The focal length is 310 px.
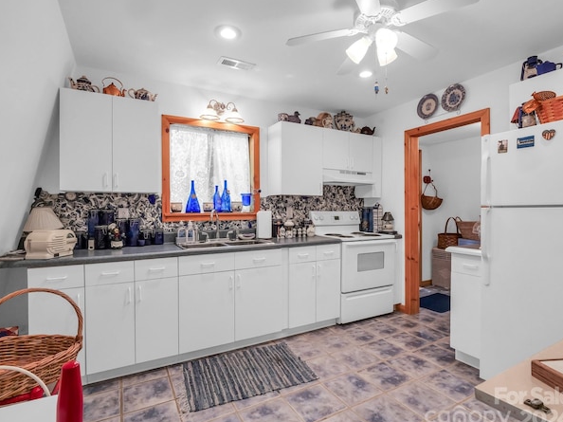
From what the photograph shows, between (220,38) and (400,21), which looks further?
(220,38)

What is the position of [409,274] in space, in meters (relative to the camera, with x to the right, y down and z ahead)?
(1.53, 0.76, 3.65)

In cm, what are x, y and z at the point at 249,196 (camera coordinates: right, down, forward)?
(-35, -16, 346)

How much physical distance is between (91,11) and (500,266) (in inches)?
125

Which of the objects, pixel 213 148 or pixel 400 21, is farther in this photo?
pixel 213 148

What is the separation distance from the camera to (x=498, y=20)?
2.08 metres

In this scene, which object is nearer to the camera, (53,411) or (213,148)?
(53,411)

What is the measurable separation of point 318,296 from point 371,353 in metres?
0.73

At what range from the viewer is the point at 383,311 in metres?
3.59

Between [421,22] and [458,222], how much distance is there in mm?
3595

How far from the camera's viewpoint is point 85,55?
8.41 ft

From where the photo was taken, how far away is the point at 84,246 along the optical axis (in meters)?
2.70

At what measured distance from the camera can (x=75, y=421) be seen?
53 centimetres

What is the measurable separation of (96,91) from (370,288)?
10.8ft

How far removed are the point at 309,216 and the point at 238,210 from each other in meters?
0.93

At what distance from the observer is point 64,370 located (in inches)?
21.3

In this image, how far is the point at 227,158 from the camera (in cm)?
344

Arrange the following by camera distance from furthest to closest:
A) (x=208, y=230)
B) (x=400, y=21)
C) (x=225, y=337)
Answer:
(x=208, y=230) → (x=225, y=337) → (x=400, y=21)

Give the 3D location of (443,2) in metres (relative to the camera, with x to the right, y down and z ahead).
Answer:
(0.78, -1.00, 1.49)

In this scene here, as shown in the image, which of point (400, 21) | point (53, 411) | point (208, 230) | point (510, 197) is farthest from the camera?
point (208, 230)

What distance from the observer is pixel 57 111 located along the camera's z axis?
2561 millimetres

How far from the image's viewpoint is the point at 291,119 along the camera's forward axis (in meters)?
3.56

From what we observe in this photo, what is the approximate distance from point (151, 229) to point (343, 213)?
92.0 inches
